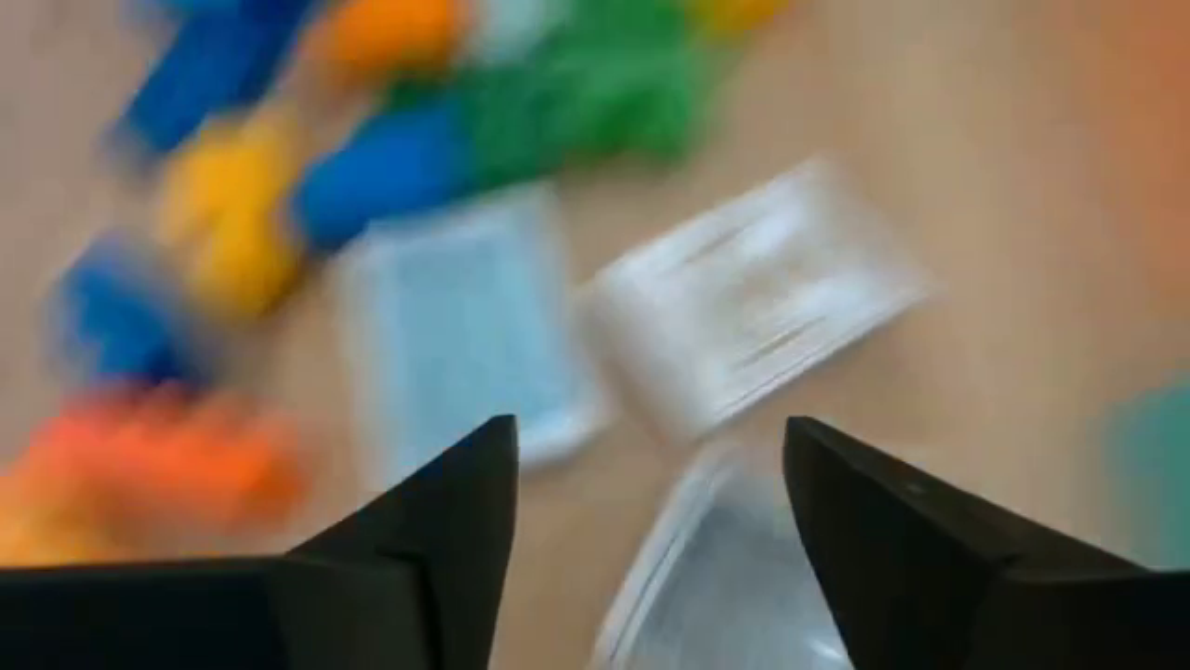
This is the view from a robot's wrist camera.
Seen from the camera, the white card pack located at [729, 304] lies at a depth of 22.0 centimeters.
Side to side, the width of the white card pack located at [729, 304] is about 7.1 centimeters.
